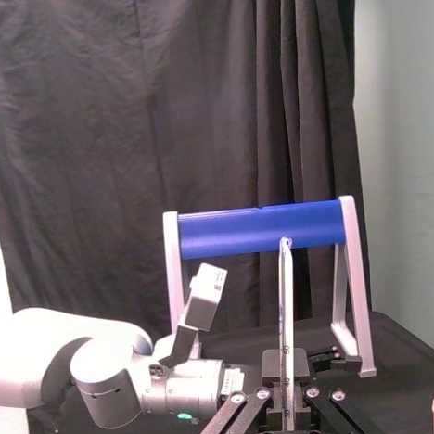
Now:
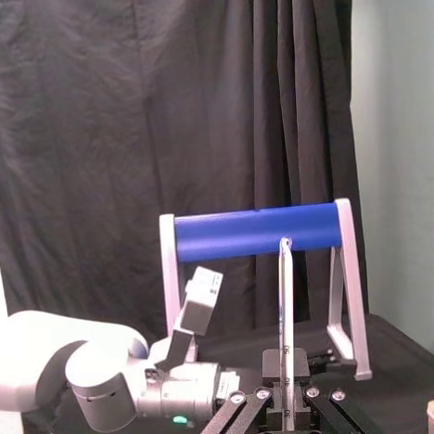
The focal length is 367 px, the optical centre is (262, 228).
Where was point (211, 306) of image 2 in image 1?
[216, 302]
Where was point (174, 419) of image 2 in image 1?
[179, 415]
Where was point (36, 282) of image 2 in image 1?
[41, 280]
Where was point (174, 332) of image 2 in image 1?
[179, 328]
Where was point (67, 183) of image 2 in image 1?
[71, 181]
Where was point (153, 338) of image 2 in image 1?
[157, 335]
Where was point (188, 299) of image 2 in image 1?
[193, 295]
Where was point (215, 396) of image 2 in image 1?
[220, 392]
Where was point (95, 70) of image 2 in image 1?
[99, 69]
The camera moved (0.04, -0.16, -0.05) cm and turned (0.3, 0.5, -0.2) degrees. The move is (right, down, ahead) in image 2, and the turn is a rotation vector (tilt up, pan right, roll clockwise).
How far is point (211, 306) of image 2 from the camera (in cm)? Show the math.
In image 1: (216, 302)
Lens distortion: small
Without the rotation = (216, 302) rotated by (-0.3, -0.5, 0.2) degrees = (212, 304)
Disparity in y = 304 - 306 = -2 px, too small to triangulate
Depth ≈ 28.9 cm
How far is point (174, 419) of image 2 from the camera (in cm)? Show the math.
In image 1: (179, 415)
Lens distortion: small
Without the rotation = (179, 415) rotated by (-0.3, -0.5, 0.2) degrees = (175, 418)
Disparity in x = 175 - 174 = 1 px, too small to triangulate
Depth ≈ 35.9 cm
